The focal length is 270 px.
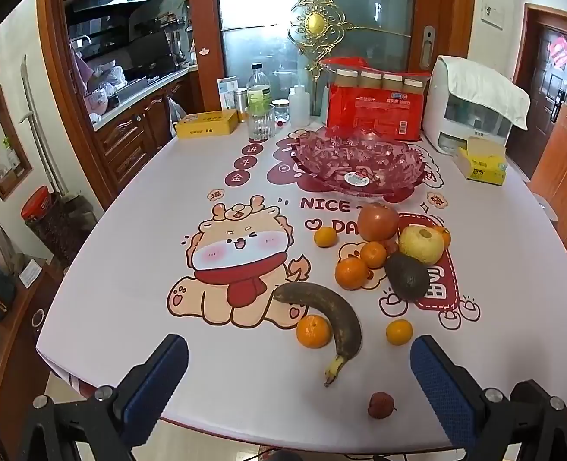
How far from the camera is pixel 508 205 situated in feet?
1.647

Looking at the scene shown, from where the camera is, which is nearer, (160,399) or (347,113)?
(160,399)

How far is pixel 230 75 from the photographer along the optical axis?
797mm

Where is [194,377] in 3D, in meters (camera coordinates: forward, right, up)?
(0.280, -0.114, -0.179)

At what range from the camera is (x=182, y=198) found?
539 millimetres

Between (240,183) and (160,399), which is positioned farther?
(240,183)

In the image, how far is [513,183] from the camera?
1.899 feet

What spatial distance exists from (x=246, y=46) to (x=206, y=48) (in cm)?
13.2

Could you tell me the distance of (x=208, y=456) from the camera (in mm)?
698

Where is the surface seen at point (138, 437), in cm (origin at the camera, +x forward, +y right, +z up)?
(5.7, -4.9, -6.5)

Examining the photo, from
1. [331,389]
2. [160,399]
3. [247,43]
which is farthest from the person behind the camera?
[247,43]

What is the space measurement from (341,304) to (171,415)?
0.848 feet

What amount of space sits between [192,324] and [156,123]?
1824mm

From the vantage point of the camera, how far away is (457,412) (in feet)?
0.187

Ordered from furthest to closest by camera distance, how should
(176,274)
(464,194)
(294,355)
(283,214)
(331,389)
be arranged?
(464,194) > (283,214) > (176,274) > (294,355) > (331,389)

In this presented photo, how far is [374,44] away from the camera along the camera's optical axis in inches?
25.76

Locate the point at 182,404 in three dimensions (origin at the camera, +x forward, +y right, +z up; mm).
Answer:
(255, -127, -206)

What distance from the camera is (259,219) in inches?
18.75

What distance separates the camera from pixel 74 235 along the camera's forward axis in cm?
120.1

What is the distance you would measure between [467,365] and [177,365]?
1.184 ft

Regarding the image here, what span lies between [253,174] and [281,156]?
0.099 metres

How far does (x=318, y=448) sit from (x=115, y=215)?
59.1cm

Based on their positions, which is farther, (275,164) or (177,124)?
(177,124)
